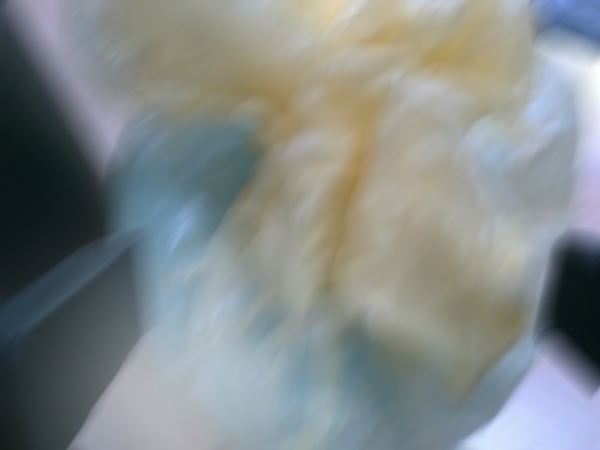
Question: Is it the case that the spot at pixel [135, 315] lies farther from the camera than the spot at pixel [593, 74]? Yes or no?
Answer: No.

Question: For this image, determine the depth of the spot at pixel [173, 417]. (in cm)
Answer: Depth: 20.0 cm.

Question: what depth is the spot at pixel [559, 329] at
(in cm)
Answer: It's 8.0 cm away.

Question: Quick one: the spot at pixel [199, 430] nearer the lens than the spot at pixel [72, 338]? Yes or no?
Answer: No.

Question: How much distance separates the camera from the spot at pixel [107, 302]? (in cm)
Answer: Maybe 7.2 cm.

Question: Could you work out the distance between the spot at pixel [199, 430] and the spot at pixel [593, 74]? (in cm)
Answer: I'd say 36.8 cm.

